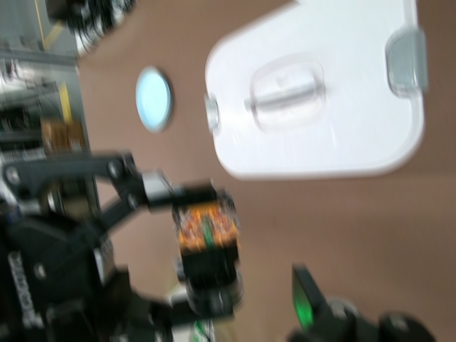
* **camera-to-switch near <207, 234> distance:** 150 millimeters
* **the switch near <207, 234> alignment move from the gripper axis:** 1 millimeter left; 27 millimeters up
